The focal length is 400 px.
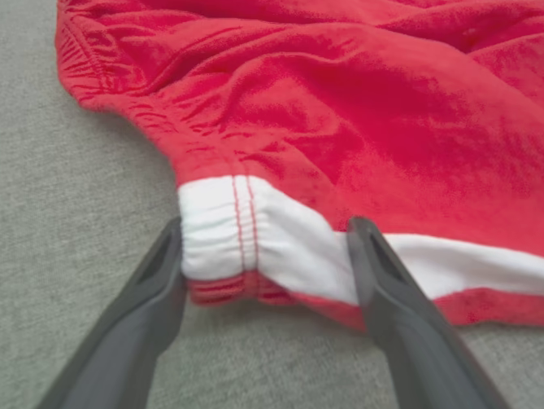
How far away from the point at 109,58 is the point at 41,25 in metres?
0.093

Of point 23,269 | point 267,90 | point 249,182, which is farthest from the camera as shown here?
point 267,90

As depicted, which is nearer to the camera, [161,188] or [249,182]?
[249,182]

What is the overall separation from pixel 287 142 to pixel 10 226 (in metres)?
0.097

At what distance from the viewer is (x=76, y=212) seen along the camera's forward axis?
0.138 m

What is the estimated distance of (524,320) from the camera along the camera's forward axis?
11.9 cm

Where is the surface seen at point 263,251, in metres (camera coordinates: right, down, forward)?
(-0.002, 0.011, 0.097)

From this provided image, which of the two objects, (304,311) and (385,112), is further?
(385,112)

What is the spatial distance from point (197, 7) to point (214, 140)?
92mm

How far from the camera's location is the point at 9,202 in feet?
0.459

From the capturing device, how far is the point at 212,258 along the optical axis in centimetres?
9.4

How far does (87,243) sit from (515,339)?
13.8 centimetres

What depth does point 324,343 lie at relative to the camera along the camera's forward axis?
11.5 cm

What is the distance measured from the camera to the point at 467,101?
133mm

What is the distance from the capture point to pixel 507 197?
0.132 meters

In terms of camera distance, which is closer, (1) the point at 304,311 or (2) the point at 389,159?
(1) the point at 304,311

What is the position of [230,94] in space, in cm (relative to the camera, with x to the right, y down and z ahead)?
(-1.5, -3.9, 14.3)

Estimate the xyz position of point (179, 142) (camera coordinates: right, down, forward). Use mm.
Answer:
(-28, -18, 119)

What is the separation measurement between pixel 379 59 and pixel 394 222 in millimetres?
58

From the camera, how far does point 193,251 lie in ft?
0.306

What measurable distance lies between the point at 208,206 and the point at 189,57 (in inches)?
3.46

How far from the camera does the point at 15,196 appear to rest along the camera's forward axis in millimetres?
141

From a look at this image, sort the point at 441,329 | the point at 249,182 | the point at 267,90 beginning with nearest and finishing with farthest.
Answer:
the point at 441,329, the point at 249,182, the point at 267,90
